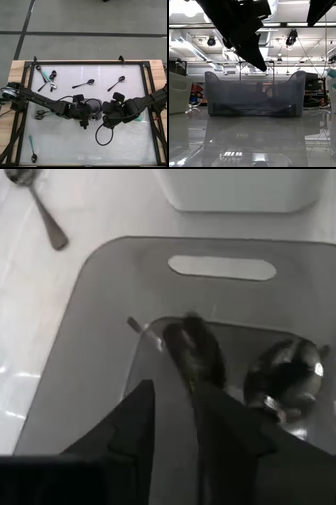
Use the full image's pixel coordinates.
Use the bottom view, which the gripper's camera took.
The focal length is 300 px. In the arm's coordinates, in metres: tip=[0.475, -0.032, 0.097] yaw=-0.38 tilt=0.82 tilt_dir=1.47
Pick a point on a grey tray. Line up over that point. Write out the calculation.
Grey tray: pixel (331, 272)
Going straight down, the gripper lands at: (206, 429)
Error right in the image ~ 0.070 m
Error up in the image ~ 0.057 m
Image right, in the arm's axes = (cos(yaw), sin(yaw)) = (cos(-0.38), sin(-0.38)) = (0.929, -0.371)
Image up, in the arm's axes = (-sin(yaw), cos(yaw)) = (0.371, 0.929)
Move = error right * image right + error up * image up = 0.070 * (0.929, -0.371) + 0.057 * (0.371, 0.929) = (0.086, 0.027) m
Target = tip + move = (0.475, -0.032) + (0.086, 0.027) = (0.561, -0.005) m
Distance to move = sqrt(0.086**2 + 0.027**2) = 0.090 m
Lined up before the move (within 0.02 m)? 0.090 >= 0.02, so no
